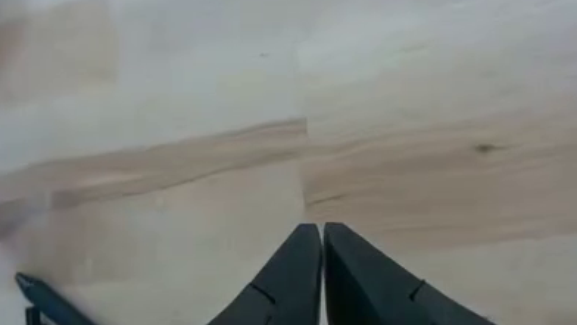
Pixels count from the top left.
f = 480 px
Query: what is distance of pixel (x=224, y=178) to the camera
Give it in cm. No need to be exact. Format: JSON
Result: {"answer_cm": 20}
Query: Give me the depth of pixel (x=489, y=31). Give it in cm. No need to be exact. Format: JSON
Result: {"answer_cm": 17}
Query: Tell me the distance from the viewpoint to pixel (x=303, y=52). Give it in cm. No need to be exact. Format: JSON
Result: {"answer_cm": 19}
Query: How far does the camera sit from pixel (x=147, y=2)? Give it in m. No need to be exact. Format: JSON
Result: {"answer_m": 0.21}
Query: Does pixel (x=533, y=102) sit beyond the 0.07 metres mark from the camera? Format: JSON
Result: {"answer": true}
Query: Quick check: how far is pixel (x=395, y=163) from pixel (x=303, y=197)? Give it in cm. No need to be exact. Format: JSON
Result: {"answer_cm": 4}
